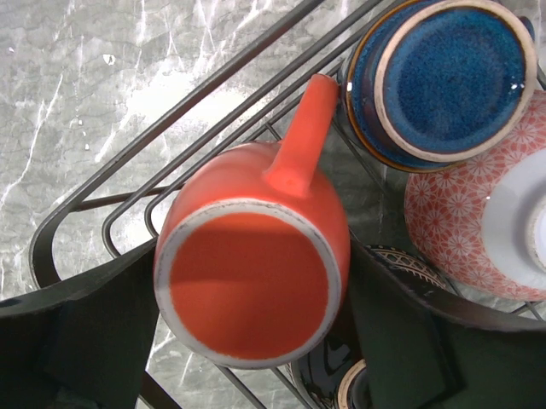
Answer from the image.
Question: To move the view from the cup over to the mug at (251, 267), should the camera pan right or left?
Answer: left

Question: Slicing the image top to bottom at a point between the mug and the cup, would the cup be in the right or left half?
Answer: right

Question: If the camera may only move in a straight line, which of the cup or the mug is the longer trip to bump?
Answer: the cup

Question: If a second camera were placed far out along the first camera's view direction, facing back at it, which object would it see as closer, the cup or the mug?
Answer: the cup

